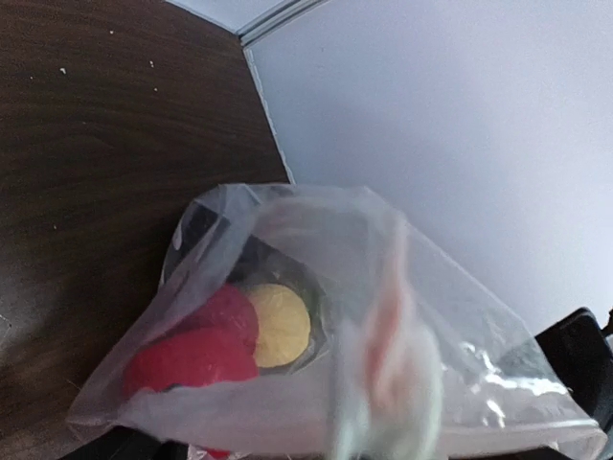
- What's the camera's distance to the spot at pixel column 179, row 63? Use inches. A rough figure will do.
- 13 in
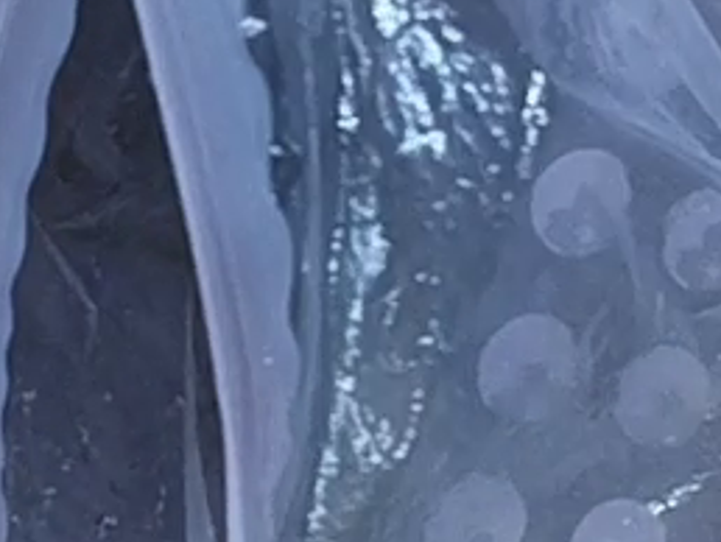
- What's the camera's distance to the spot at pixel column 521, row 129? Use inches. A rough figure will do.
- 10 in
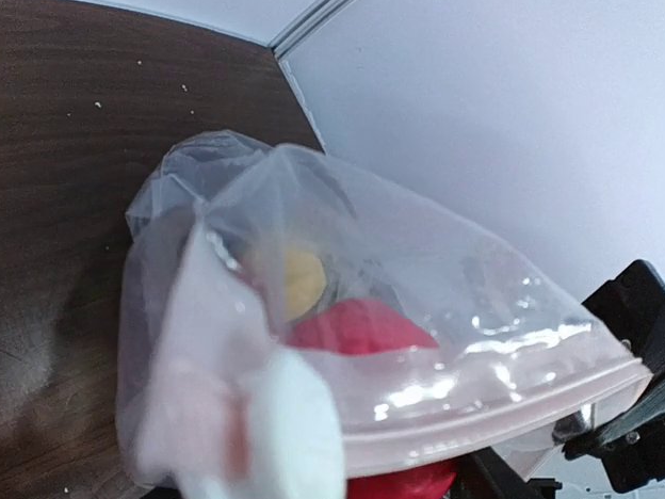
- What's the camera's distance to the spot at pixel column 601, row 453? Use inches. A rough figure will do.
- 4 in
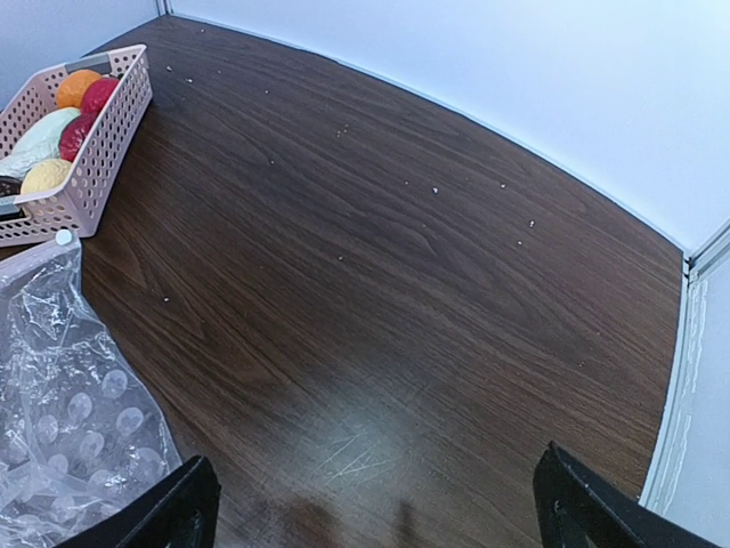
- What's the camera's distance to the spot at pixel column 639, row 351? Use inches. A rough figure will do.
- 13 in
